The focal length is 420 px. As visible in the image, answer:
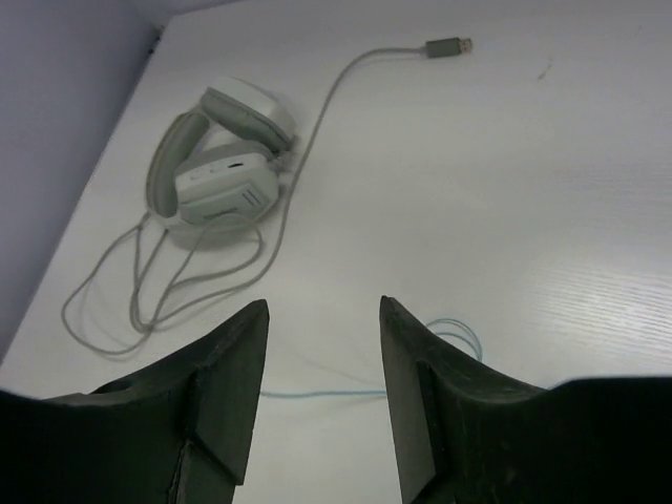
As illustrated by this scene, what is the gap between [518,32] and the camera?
407 mm

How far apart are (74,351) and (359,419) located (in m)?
0.412

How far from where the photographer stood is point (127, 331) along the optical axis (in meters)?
0.504

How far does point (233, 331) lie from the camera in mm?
110

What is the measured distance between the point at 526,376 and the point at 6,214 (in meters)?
0.749

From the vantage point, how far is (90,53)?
27.86 inches

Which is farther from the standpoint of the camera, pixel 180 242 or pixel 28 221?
pixel 28 221

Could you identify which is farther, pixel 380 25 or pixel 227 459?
pixel 380 25

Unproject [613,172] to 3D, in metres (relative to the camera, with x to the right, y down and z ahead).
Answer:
(0.216, -0.064, 0.321)

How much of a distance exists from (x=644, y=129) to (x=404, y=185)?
7.72 inches

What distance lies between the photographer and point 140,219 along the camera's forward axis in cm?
57.2

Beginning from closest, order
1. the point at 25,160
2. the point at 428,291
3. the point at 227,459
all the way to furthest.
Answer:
1. the point at 227,459
2. the point at 428,291
3. the point at 25,160

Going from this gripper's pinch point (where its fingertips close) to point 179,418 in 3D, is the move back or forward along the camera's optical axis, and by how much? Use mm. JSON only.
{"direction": "back", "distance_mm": 81}

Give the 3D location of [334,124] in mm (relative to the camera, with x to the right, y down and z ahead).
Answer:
(-4, -149, 473)

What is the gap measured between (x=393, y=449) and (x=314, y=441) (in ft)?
0.231

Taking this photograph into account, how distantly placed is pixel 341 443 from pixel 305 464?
0.126 feet

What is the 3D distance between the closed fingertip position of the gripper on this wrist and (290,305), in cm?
26.8

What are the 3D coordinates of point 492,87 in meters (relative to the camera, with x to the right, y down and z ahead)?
(0.150, -0.162, 0.398)

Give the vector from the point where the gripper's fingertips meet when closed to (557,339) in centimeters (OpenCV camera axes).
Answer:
(16.4, 4.2, 14.9)

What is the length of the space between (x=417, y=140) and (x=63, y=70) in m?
0.624

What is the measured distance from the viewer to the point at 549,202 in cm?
33.5

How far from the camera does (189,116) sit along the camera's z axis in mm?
529

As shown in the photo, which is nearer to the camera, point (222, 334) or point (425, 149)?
point (222, 334)

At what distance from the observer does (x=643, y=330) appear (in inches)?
10.90

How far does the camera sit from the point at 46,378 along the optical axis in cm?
54.2

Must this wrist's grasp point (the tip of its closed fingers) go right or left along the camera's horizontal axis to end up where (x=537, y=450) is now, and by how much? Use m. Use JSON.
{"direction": "right", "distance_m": 0.025}

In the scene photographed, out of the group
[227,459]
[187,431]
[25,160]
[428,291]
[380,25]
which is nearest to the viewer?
[187,431]
